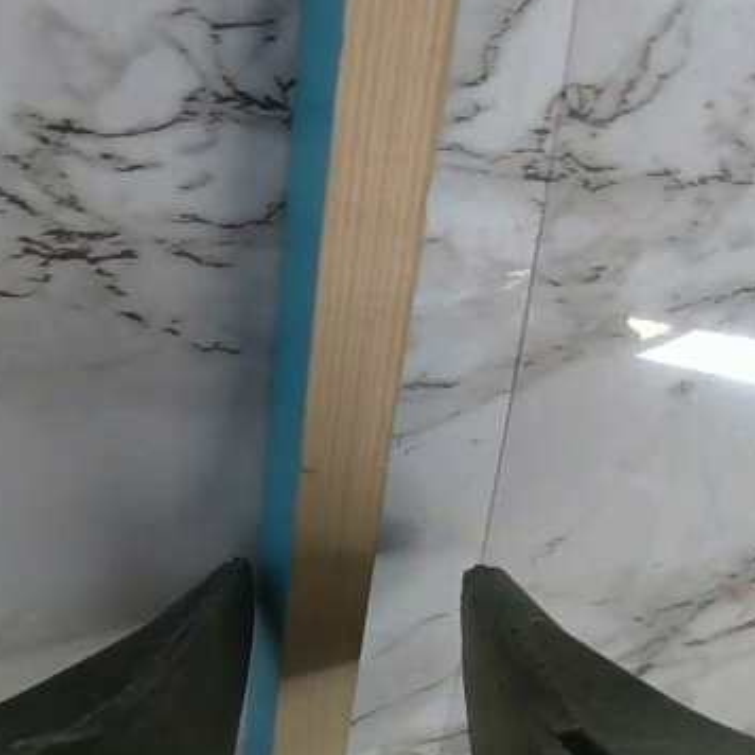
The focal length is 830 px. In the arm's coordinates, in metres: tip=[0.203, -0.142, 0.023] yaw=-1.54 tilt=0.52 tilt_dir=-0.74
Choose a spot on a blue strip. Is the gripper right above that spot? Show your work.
Blue strip: at (287, 440)
Going straight down, the gripper lands at: (362, 587)
Error right in the picture ≈ -0.012 m
Error up in the picture ≈ 0.032 m
Picture right, in the arm's axes = (cos(yaw), sin(yaw)) = (cos(-1.54), sin(-1.54)) = (0.031, -1.000)
Picture up, in the arm's axes = (-sin(yaw), cos(yaw)) = (1.000, 0.031)
Move = error right * picture right + error up * picture up = -0.012 * (0.031, -1.000) + 0.032 * (1.000, 0.031) = (0.032, 0.013) m
Target = tip + move = (0.203, -0.142) + (0.032, 0.013) = (0.235, -0.129) m
Distance to move = sqrt(0.032^2 + 0.013^2) = 0.035 m
Lined up (within 0.02 m)? 0.035 >= 0.02, so no
